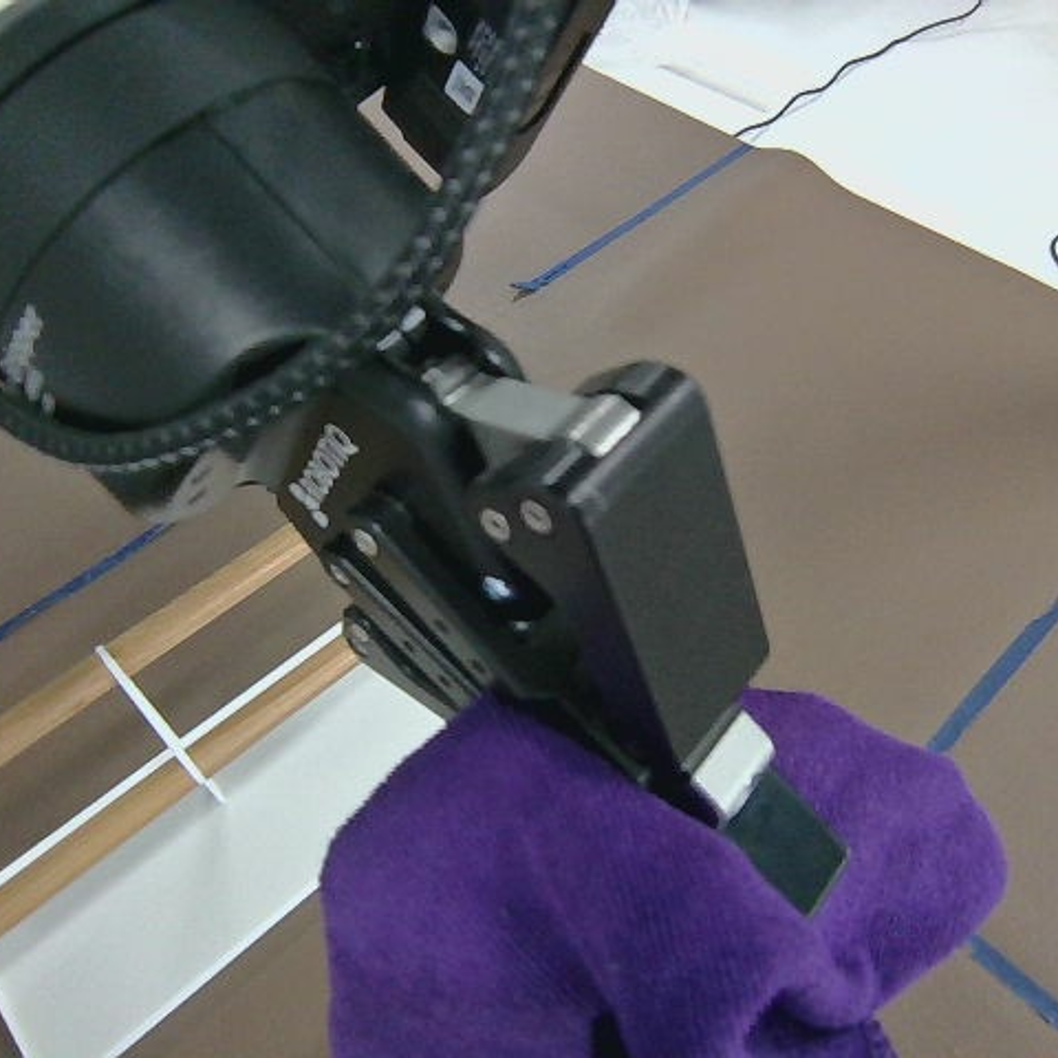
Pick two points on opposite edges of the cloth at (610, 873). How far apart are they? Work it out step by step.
Actual span ≈ 10.9 cm
Opposite edges: (322, 873), (1006, 873)
Span in pixels = 1006 - 322 = 684 px
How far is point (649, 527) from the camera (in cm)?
13.2
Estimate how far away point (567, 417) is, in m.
0.130
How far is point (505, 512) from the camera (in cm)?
13.5
